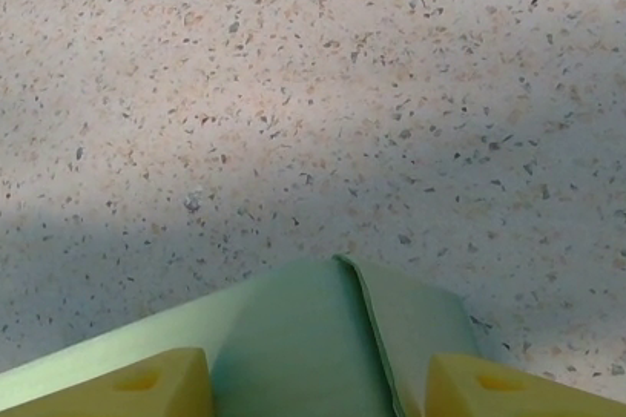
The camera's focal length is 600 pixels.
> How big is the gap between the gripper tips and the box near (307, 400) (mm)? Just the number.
6
